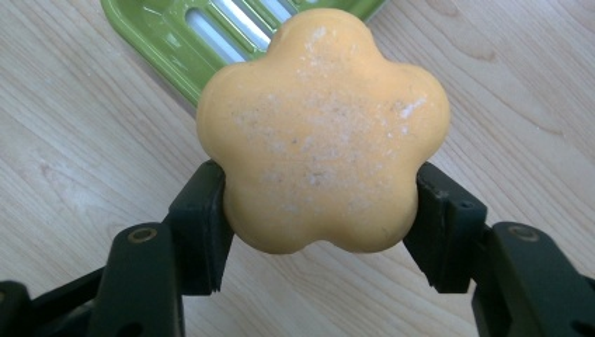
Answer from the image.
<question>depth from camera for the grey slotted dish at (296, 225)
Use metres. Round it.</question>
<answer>No grey slotted dish in this image</answer>
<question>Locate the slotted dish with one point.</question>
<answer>(178, 42)</answer>
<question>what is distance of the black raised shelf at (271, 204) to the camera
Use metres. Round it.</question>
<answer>Not in this picture</answer>
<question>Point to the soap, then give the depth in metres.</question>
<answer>(323, 132), 0.07 m</answer>
